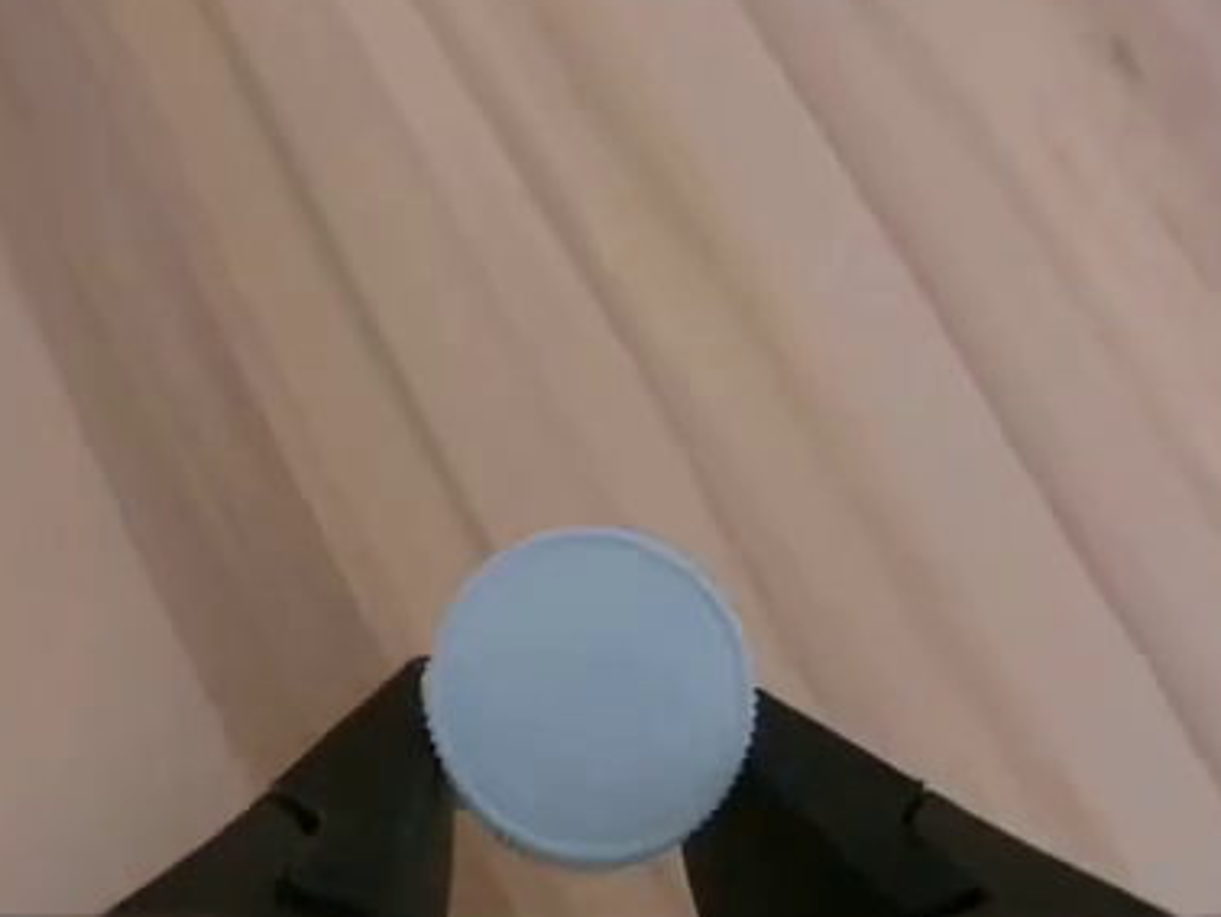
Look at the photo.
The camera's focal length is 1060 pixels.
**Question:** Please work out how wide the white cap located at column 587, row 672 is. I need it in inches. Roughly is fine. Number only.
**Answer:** 1

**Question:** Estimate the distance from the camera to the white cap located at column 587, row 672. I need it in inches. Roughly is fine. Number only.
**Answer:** 3

